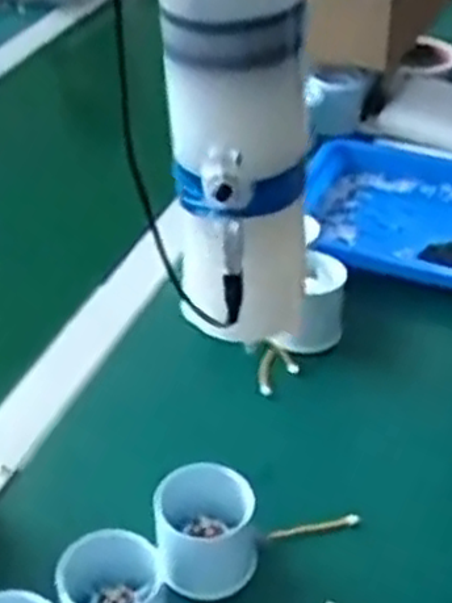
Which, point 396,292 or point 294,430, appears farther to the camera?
point 396,292

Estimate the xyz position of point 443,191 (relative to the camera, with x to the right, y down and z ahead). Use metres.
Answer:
(0.195, -0.098, 0.810)

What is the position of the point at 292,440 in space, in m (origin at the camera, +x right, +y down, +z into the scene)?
(0.046, 0.097, 0.610)

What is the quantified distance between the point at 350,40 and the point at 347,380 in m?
0.389

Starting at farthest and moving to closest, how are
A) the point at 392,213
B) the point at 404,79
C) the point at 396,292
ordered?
the point at 404,79, the point at 392,213, the point at 396,292

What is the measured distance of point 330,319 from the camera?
0.628 m

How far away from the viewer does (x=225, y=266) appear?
14.27 inches

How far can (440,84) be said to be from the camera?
99.1 centimetres

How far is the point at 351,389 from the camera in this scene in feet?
2.107

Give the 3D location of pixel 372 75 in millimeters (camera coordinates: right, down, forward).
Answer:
(145, -223, 897)

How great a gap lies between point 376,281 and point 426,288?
0.126 feet

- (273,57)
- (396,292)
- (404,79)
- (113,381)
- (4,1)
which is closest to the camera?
(273,57)

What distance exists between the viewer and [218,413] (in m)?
0.595

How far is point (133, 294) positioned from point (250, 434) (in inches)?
4.95

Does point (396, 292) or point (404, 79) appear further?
point (404, 79)

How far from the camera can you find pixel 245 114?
34.3cm

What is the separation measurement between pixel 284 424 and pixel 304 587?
0.132m

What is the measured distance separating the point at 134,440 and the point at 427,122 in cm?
49.0

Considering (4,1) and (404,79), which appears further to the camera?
(4,1)

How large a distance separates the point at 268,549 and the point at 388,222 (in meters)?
0.365

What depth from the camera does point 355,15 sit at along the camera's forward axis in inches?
33.84

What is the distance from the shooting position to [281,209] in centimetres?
36.3

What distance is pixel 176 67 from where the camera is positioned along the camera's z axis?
0.339m
